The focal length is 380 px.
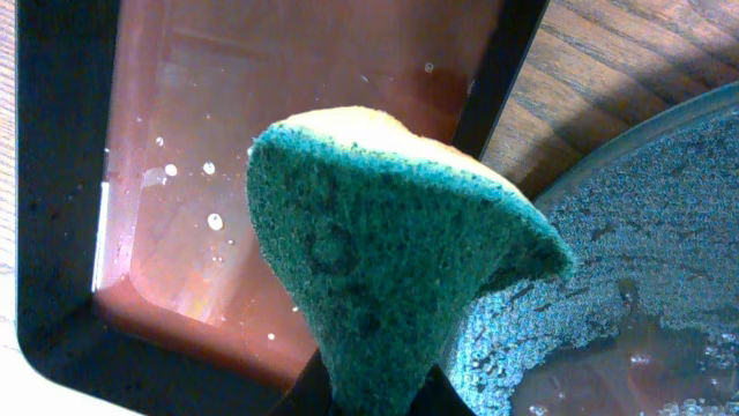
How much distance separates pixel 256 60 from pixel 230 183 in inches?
2.51

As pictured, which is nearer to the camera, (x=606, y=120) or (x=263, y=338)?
(x=606, y=120)

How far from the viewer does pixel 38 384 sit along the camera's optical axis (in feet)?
0.869

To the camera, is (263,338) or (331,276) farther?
(263,338)

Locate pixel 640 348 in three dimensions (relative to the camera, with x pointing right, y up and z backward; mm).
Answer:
(143, -74, -198)

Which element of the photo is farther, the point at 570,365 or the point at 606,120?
the point at 570,365

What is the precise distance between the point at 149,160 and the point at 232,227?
5.6cm

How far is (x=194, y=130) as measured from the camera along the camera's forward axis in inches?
7.56

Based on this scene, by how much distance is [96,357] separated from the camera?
21.8cm

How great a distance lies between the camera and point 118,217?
0.695 feet

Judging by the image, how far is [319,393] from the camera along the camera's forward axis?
61 mm

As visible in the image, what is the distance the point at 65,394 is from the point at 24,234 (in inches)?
6.28

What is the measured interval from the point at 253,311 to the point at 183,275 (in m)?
0.046

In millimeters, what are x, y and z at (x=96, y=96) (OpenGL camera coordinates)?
(-137, 56, -184)

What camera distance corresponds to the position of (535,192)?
18.4 cm

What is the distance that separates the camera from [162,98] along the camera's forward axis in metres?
0.189

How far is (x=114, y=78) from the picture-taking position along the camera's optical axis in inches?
7.40

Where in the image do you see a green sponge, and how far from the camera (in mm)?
(393, 266), 58 mm
